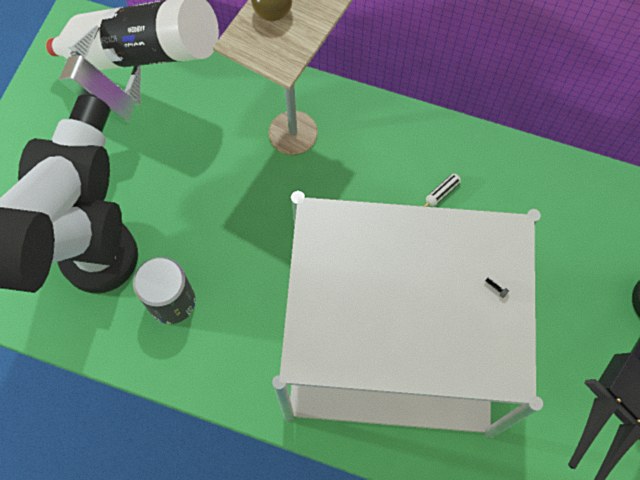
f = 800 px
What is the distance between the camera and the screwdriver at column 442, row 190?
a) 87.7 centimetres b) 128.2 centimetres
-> b)
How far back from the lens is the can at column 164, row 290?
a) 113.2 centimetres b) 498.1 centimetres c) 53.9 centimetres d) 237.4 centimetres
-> a)
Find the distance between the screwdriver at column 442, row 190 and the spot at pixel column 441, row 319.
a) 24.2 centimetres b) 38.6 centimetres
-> b)
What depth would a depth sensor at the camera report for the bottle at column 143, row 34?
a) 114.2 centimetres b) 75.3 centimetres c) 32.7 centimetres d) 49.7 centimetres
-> a)
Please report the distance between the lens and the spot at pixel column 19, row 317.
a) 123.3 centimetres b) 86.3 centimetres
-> a)
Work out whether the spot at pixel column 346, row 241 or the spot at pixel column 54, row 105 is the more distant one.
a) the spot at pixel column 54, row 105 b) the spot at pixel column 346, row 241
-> a)
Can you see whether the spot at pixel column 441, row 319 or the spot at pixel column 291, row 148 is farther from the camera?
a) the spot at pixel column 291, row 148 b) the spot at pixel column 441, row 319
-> a)
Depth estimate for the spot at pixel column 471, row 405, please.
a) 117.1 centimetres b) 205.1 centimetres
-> a)
